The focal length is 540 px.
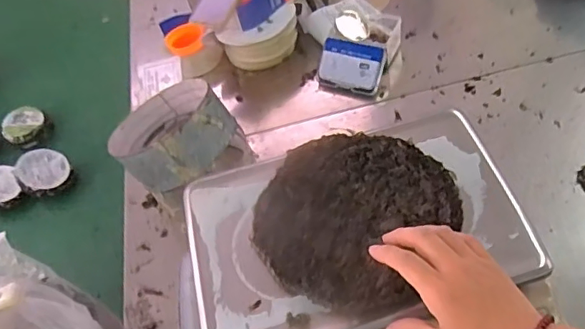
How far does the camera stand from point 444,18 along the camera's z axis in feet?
3.936

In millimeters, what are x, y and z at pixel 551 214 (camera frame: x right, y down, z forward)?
(426, 82, 835)

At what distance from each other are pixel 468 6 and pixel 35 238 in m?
1.552

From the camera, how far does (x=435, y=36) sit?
1166 millimetres

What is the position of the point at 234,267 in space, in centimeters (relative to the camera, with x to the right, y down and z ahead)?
(-5.5, 10.1, 52.7)

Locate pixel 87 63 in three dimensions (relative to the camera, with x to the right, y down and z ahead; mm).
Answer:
(-824, -405, 2407)

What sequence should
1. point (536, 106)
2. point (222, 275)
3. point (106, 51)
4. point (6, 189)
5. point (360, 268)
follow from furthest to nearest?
point (106, 51)
point (6, 189)
point (536, 106)
point (222, 275)
point (360, 268)

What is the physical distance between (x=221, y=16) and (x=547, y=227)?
2.403ft

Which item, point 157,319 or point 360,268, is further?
point 157,319

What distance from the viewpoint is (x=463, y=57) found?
1115mm

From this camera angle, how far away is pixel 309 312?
1.556 ft

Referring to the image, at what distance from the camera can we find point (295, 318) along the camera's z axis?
47.3 centimetres

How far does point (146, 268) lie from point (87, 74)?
1.667 metres

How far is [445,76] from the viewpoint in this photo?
1.089 metres

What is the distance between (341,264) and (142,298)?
19.37 inches

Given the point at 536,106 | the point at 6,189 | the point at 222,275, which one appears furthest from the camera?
the point at 6,189

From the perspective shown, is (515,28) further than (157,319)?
Yes

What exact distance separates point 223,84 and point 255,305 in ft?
2.629

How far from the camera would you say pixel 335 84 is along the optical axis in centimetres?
111.2

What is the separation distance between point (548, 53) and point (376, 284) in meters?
0.824

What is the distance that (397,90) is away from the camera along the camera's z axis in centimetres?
108.6

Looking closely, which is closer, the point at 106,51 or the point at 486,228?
the point at 486,228

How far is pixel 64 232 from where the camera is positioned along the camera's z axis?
192.2 cm
